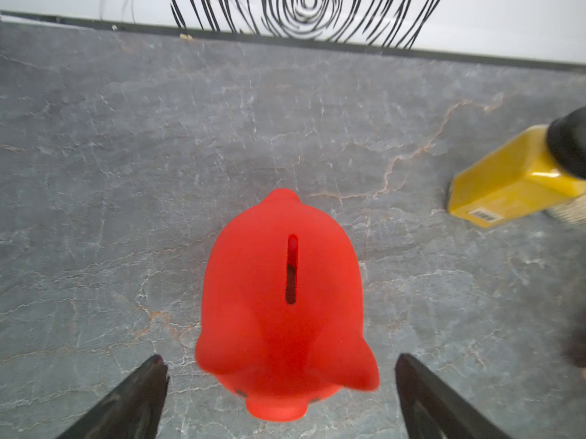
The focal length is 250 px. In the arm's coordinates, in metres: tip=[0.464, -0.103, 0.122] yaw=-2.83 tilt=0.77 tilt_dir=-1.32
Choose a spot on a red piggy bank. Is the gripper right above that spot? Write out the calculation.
Red piggy bank: at (281, 346)
Spot straight below the gripper: (278, 355)
Offset right in the image: about 0.001 m
Offset up in the image: about 0.004 m
Image right, in the arm's axes = (cos(yaw), sin(yaw)) = (cos(-2.83), sin(-2.83)) = (-0.952, -0.307)
Image up, in the arm's axes = (-sin(yaw), cos(yaw)) = (0.307, -0.952)
Move = offset right * image right + offset up * image up = 0.001 * (-0.952, -0.307) + 0.004 * (0.307, -0.952) = (0.000, -0.004) m
New position = tip + move = (0.464, -0.103) + (0.000, -0.004) = (0.464, -0.107) m
Length of the move = sqrt(0.000^2 + (-0.004)^2) = 0.004 m
Lined up (within 0.02 m)? 0.004 < 0.02, so yes
